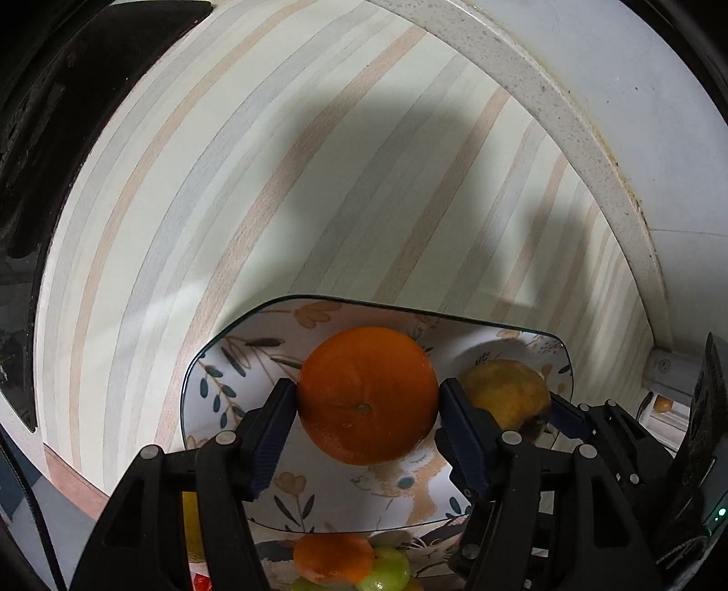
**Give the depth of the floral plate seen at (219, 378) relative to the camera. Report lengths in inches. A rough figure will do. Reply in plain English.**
The z-distance from the camera to the floral plate seen at (219, 378) is 5 in.

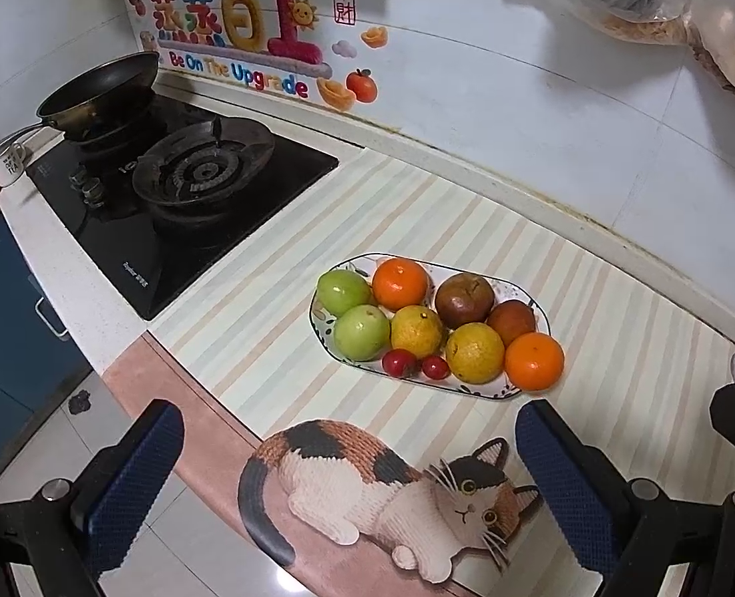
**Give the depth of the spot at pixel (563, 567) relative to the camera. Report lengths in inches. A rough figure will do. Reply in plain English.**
The z-distance from the camera to the spot at pixel (563, 567) is 12 in.

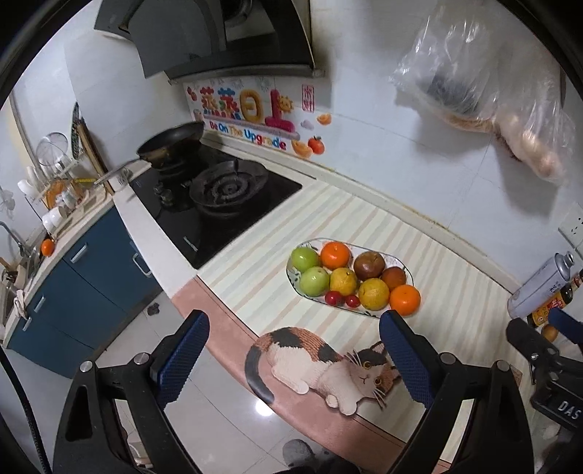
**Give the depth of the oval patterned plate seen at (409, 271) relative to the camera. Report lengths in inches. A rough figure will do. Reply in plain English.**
The z-distance from the camera to the oval patterned plate seen at (409, 271) is 18 in.

